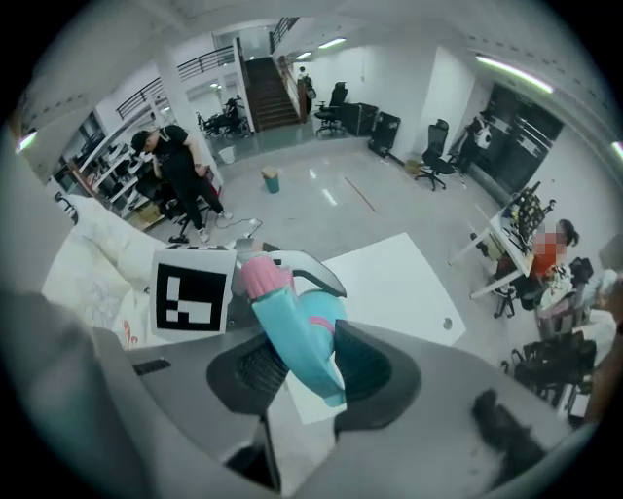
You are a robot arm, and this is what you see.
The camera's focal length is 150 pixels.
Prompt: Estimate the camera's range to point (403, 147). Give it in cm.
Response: Approximately 245.5 centimetres

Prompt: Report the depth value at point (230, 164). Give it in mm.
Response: Approximately 2498 millimetres

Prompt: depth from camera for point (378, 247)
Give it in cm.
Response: Approximately 72.5 centimetres

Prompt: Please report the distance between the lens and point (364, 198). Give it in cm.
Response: Approximately 210.2 centimetres

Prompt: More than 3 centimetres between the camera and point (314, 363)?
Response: Yes

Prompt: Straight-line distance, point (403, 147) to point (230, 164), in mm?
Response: Approximately 3625 millimetres

